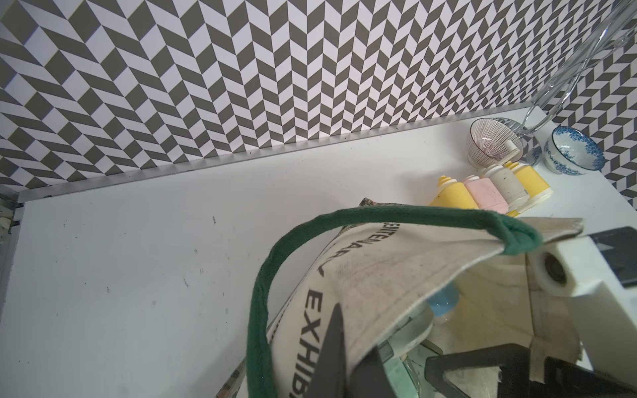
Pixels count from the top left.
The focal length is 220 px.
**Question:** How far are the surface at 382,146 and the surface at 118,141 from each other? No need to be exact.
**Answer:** Straight line: 54 cm.

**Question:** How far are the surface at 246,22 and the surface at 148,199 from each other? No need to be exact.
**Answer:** Straight line: 32 cm.

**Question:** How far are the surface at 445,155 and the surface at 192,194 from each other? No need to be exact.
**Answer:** Straight line: 61 cm.

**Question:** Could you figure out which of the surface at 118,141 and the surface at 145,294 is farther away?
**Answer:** That would be the surface at 118,141.

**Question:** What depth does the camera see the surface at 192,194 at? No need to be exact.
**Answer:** Maybe 41 cm.

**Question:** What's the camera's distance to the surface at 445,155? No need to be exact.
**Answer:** 61 cm from the camera.

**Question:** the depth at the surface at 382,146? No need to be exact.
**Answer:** Roughly 58 cm from the viewpoint.

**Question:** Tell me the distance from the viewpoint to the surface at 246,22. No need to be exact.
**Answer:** Roughly 31 cm from the viewpoint.

